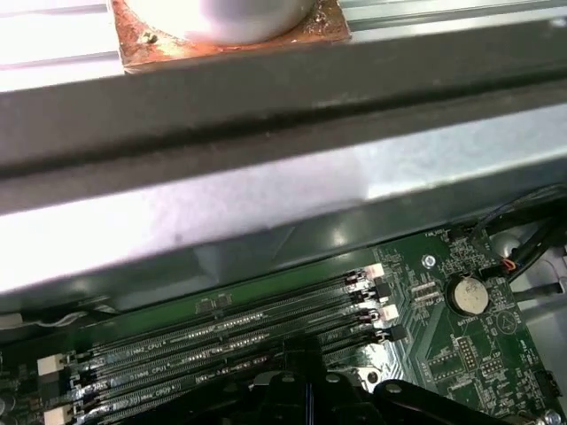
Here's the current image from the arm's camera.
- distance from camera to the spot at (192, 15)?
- 0.213 m
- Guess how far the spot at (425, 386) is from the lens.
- 0.178 m
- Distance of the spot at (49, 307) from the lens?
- 0.131 m
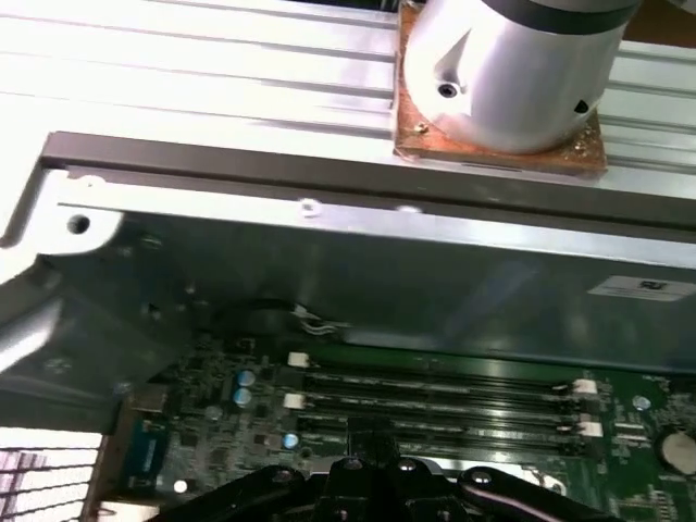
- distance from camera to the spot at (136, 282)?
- 0.136 m
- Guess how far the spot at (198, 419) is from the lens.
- 0.218 m
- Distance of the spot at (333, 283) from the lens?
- 0.166 m
